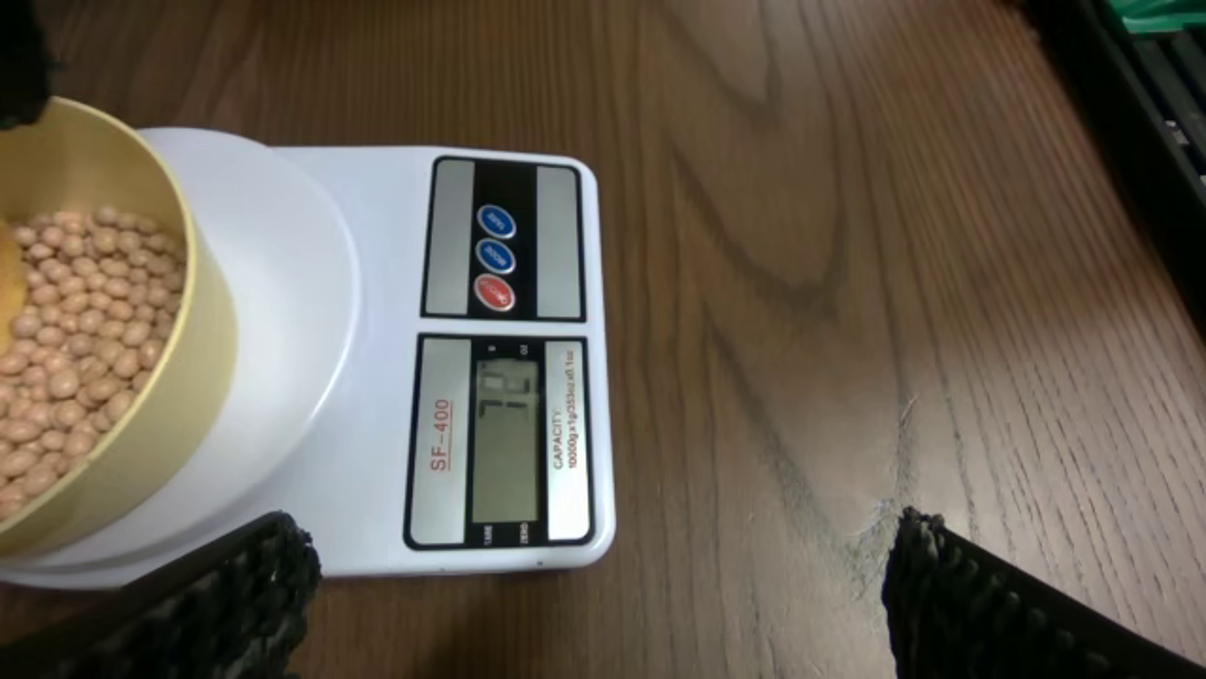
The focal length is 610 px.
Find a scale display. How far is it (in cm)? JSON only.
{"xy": [500, 446], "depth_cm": 19.1}
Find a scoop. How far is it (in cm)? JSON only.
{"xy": [10, 251], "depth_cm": 17.3}
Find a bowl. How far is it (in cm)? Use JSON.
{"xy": [81, 163], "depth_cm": 17.3}
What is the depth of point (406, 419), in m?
0.189
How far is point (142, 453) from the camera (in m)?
0.138
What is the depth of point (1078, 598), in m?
0.199
